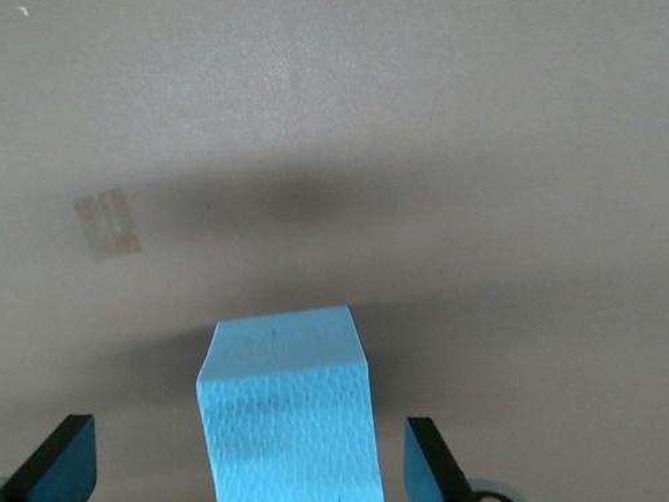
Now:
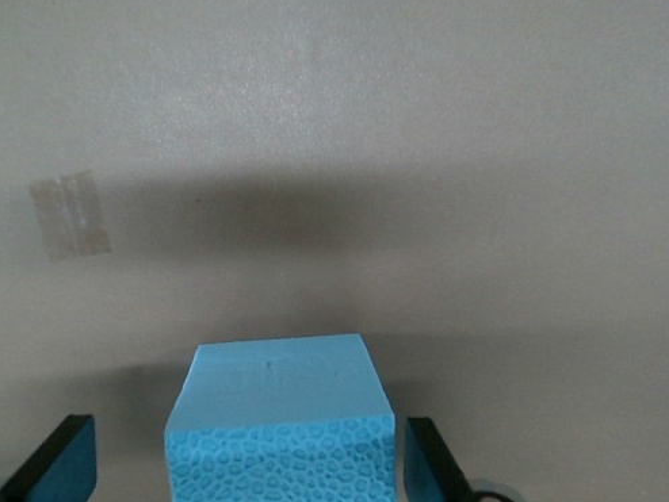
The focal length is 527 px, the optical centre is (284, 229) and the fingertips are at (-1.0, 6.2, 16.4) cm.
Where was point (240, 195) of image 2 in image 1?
[244, 195]
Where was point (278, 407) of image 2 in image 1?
[282, 360]
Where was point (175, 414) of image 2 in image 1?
[202, 372]
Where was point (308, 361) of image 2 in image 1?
[304, 329]
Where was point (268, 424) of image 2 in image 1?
[273, 374]
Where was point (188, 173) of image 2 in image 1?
[200, 182]
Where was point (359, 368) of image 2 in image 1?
[344, 331]
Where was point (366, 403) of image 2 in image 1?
[347, 355]
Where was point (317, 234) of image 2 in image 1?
[313, 219]
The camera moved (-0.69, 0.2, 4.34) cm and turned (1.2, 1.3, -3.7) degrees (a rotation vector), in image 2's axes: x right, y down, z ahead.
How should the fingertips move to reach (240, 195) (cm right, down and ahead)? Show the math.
In image 1: (244, 195)
Lens distortion: small
With the camera's turn undone = (244, 195) rotated by (-1.2, -1.3, 3.7) degrees = (234, 203)
Parallax in y = 203 - 195 = 8 px, too small to triangulate
Depth ≈ 18.3 cm
Right of the camera = (x - centre x) * depth / focal length = (240 - 284) * 18.3 / 527 = -1.5 cm
Down from the camera = (y - centre y) * depth / focal length = (195 - 229) * 18.3 / 527 = -1.2 cm
From the fingertips = (right, down, depth) - fingertips = (-1.5, -1.2, 18.3) - (-1.0, 6.2, 16.4) = (-0.5, -7.4, 1.9) cm
Would closing now pinch that exact spot? no
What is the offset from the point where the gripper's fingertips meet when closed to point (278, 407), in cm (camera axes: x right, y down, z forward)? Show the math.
In image 1: (282, 360)
Lens distortion: small
With the camera's turn undone = (282, 360) rotated by (-1.2, -1.3, 3.7) degrees = (261, 371)
Parallax in y = 371 - 407 = -36 px
Pixels from centre = 371 - 229 = 142 px
Depth = (focal length * move down - pixels from centre * move ahead) / parallax = (527 * 0.2 - 142 * 4.34) / (-36) = (105.4 - 616.28) / (-36) = -510.88 / (-36) = 14.2 cm
Right of the camera = (x - centre x) * depth / focal length = (278 - 284) * 14.2 / 527 = -0.2 cm
Down from the camera = (y - centre y) * depth / focal length = (407 - 229) * 14.2 / 527 = 4.8 cm
From the fingertips = (right, down, depth) - fingertips = (-0.2, 4.8, 14.2) - (-1.0, 6.2, 16.4) = (0.8, -1.4, -2.2) cm
Would closing now pinch that exact spot? maybe
